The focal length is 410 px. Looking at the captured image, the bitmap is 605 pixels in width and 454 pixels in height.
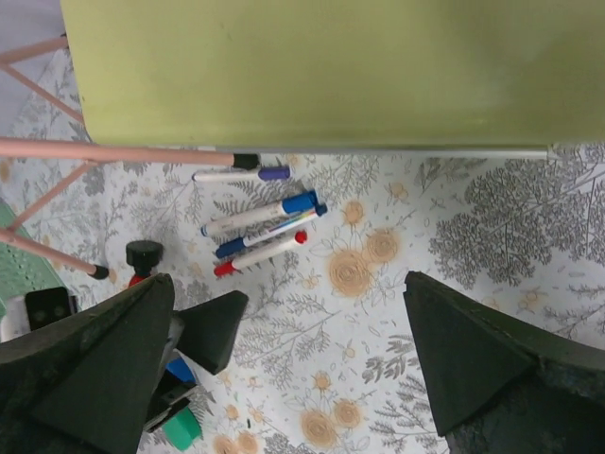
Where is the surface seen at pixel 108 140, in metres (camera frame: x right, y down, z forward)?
(-0.126, -0.056, 0.261)

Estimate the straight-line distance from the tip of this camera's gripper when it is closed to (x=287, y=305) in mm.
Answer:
277

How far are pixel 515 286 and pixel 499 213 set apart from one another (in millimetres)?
56

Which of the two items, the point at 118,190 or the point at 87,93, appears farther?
the point at 118,190

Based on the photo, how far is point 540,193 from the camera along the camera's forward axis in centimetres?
29.7

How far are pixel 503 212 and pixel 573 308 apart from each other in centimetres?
8.3

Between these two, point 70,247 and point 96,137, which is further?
point 70,247

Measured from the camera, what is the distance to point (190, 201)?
471 mm

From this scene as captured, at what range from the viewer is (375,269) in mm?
366

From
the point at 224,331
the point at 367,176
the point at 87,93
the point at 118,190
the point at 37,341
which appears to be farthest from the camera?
the point at 118,190

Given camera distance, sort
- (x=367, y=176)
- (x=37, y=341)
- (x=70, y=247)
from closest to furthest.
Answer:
(x=37, y=341) → (x=367, y=176) → (x=70, y=247)

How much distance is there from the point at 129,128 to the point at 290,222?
0.184 meters

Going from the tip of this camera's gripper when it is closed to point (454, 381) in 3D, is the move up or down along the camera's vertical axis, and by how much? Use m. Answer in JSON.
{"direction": "down", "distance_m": 0.020}

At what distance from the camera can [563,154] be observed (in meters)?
0.286

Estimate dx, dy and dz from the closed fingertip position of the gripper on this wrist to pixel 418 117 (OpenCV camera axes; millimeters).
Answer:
(50, -62, 11)

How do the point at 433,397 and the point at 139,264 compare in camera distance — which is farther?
the point at 139,264

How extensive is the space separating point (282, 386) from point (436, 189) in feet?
0.853

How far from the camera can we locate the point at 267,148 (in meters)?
0.222

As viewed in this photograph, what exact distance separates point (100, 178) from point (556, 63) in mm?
551

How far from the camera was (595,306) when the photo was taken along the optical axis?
28.8 centimetres

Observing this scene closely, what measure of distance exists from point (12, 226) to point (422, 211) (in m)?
0.425

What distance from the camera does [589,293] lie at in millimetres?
289

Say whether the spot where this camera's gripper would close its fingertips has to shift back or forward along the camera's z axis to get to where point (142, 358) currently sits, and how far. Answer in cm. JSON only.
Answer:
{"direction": "back", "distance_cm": 3.1}

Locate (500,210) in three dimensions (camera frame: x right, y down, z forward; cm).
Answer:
(14.9, -1.2, 31.1)

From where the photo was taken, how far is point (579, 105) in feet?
0.441

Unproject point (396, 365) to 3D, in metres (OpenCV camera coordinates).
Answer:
(0.084, 0.124, 0.367)

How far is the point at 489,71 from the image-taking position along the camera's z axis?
14.2cm
